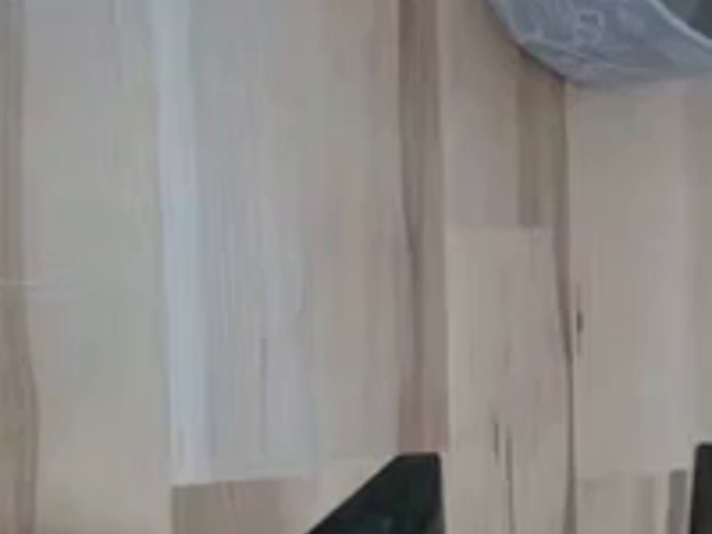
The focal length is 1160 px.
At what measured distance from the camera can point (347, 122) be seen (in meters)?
0.357

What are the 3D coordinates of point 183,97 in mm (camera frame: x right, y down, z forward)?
(-50, -49, 343)

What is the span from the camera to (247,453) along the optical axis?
0.347 metres

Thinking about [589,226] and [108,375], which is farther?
[589,226]

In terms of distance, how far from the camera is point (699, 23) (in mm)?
372

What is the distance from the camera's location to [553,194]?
14.90 inches

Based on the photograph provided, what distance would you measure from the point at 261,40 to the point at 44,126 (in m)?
0.068

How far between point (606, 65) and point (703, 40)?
0.191 ft

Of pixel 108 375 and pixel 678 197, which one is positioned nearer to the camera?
pixel 108 375

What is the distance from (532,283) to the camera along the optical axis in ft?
1.234

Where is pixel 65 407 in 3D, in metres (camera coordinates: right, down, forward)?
(-0.082, 0.040, 0.331)

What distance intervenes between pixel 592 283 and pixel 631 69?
0.079 m

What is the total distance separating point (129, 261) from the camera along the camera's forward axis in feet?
1.107

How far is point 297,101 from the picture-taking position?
0.352 meters

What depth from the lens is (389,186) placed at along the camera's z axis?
0.361 m

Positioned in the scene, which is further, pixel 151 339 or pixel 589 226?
pixel 589 226

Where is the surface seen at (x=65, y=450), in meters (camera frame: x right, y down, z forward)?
(-0.082, 0.052, 0.331)

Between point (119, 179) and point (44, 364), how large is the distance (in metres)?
0.056

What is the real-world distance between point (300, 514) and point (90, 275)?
95 millimetres

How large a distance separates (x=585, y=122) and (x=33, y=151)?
0.573 ft

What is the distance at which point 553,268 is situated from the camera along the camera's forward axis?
14.90 inches
